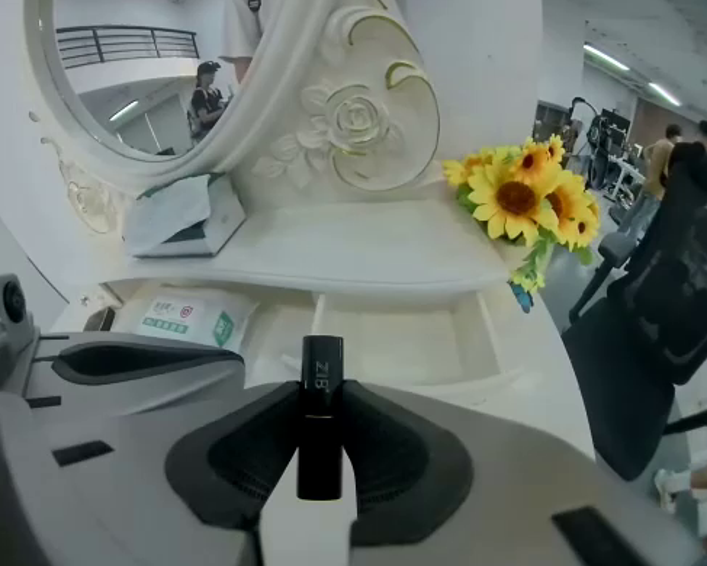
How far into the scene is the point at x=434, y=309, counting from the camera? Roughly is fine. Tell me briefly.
From where the picture was taken, the point at x=434, y=309 is about 236 millimetres away.
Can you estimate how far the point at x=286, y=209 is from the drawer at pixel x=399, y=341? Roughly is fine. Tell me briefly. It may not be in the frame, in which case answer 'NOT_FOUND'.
Going straight from the drawer at pixel x=399, y=341 to the point at x=286, y=209 covers 209 millimetres.
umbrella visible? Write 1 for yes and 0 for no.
0
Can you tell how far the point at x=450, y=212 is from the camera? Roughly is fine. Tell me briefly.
The estimated depth of the point at x=450, y=212 from the camera is 237 millimetres.
